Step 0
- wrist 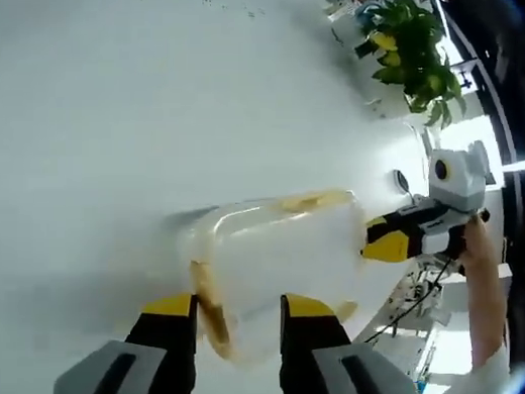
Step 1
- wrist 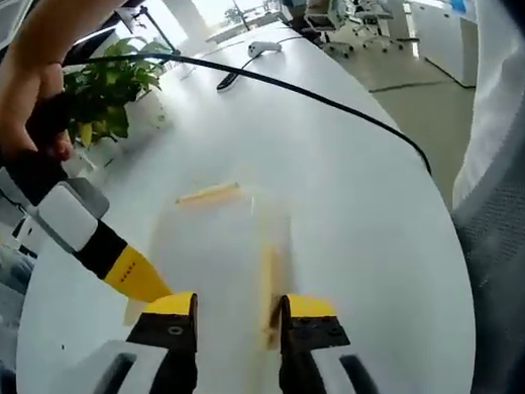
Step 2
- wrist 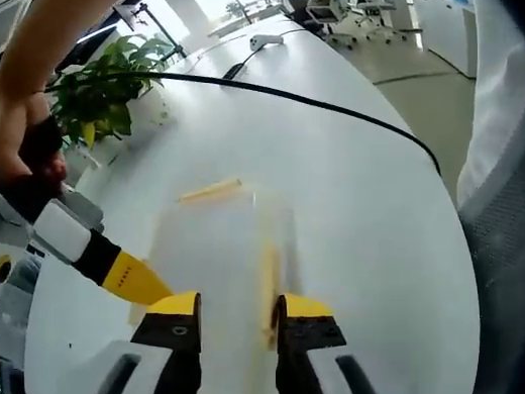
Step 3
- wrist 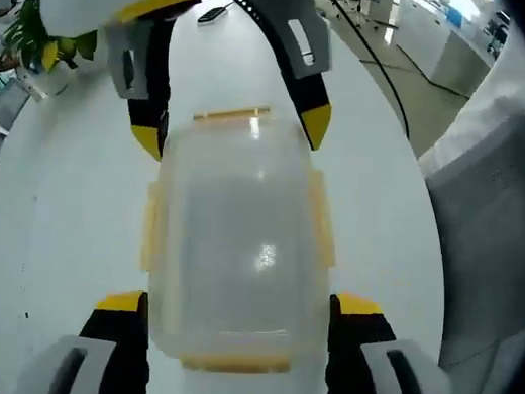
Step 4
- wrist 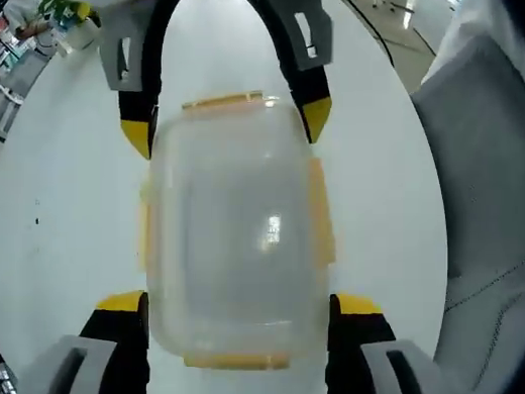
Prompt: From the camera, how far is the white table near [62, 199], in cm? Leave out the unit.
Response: 21.3

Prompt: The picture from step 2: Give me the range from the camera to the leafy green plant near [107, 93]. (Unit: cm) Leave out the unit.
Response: 36.5

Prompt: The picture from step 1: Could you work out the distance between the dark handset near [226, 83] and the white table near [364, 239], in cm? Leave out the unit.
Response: 52.6

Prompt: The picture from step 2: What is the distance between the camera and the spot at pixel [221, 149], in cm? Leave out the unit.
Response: 33.9

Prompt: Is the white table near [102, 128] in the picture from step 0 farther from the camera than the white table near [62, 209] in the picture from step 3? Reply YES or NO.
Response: NO

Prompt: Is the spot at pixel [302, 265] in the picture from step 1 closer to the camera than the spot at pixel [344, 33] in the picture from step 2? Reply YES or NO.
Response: YES

